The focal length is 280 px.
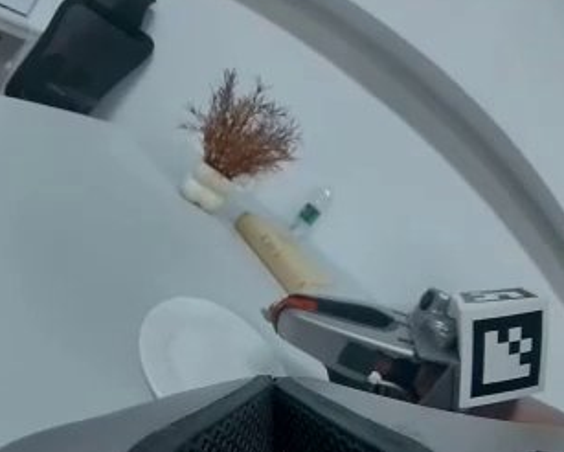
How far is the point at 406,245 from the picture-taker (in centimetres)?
98.5

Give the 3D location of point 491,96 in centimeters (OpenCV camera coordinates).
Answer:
(66.6, -41.8, 73.8)

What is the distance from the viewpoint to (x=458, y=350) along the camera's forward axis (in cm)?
15.1

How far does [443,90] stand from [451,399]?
3.275 ft

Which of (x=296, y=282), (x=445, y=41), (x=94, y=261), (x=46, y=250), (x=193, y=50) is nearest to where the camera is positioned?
(x=46, y=250)

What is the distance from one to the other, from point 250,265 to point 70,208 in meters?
0.296

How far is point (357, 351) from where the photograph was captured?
17.3 cm

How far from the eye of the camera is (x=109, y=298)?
0.199 m

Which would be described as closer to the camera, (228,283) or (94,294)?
(94,294)

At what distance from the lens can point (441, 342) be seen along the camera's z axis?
0.161m

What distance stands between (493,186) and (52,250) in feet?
4.069

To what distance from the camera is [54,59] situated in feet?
2.759

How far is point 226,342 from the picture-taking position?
250mm

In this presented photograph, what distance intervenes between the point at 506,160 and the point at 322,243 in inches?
29.65

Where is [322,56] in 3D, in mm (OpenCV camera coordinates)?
(150, -615, 926)

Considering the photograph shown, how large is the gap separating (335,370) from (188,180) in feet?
1.473

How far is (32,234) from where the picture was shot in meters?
0.185

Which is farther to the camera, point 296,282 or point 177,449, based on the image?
point 296,282

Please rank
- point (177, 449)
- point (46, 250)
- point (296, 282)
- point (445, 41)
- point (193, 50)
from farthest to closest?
point (193, 50) → point (445, 41) → point (296, 282) → point (46, 250) → point (177, 449)

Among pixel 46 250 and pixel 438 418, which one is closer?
pixel 438 418

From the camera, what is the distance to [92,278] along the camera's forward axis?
20.2 cm

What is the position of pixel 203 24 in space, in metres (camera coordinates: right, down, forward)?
(-0.299, -0.800, 0.946)

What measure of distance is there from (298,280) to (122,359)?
1.150ft
